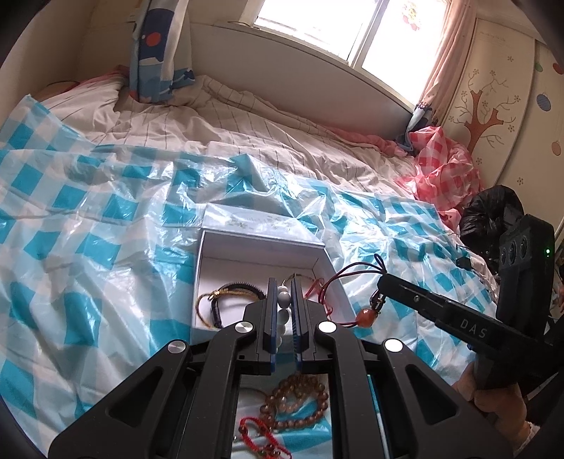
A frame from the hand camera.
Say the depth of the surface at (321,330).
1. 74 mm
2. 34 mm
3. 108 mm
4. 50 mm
1
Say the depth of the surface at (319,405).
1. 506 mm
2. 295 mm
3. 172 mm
3
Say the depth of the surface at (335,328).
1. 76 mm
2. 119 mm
1
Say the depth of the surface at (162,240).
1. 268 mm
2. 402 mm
1
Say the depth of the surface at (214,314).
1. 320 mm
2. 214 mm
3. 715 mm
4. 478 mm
2
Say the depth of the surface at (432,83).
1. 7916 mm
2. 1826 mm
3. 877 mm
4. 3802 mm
3
